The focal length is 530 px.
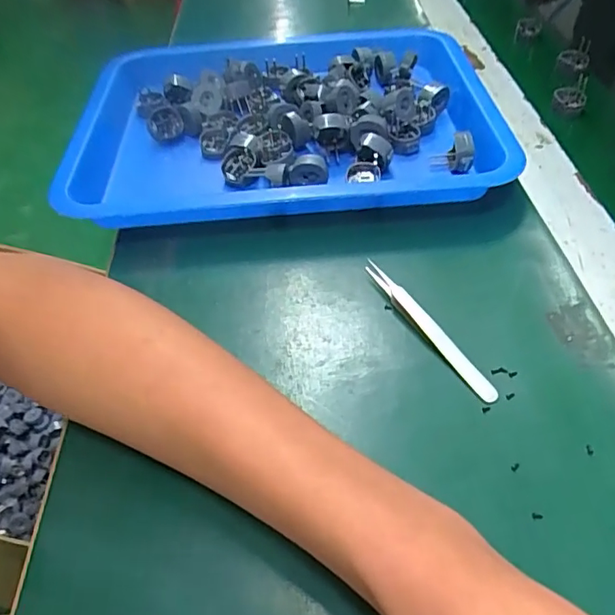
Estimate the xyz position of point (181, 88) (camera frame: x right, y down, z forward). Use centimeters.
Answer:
(-11.7, -20.3, 48.9)

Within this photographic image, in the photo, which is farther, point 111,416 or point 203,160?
point 203,160

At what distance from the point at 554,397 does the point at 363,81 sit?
347 mm

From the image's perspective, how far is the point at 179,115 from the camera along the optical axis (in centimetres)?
46.0

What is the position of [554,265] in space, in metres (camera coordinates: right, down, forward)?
(0.154, -0.026, 0.330)

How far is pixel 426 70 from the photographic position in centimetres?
50.8

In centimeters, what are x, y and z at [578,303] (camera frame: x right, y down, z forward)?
(15.5, -0.2, 30.4)

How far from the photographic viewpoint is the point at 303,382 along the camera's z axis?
287 mm

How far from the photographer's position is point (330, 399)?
0.915ft

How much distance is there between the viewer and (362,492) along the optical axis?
7.49 inches

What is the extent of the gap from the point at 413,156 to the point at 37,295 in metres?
0.299

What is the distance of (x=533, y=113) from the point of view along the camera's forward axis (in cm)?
47.1

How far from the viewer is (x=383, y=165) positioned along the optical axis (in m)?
0.400

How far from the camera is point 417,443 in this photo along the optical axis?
26.0cm

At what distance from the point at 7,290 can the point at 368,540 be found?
7.75 inches

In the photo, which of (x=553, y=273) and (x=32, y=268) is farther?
(x=553, y=273)

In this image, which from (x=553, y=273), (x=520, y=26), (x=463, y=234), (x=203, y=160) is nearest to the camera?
(x=553, y=273)

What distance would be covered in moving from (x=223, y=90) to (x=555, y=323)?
34.4 centimetres

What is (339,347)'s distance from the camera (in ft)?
0.981

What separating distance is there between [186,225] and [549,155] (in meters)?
0.292

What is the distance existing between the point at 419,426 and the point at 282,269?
0.458 ft

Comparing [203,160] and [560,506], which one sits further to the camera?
[203,160]

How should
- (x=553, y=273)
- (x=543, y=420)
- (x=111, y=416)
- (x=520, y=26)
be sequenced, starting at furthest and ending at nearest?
(x=520, y=26), (x=553, y=273), (x=543, y=420), (x=111, y=416)
